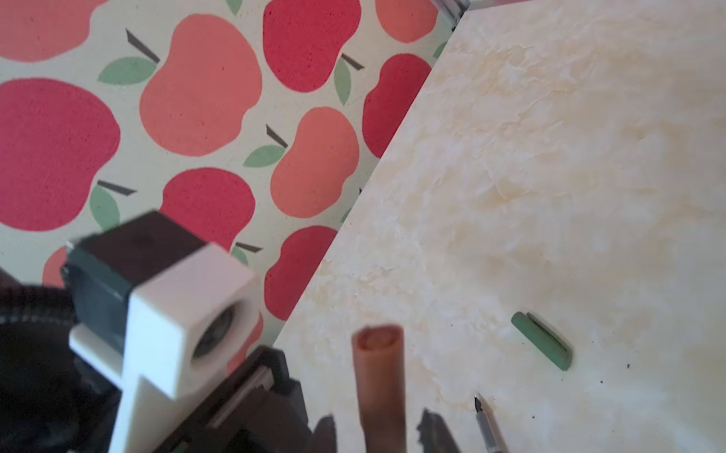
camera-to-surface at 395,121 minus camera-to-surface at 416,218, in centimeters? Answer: 19.5 centimetres
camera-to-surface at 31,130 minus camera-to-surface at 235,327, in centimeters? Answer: 34.6 centimetres
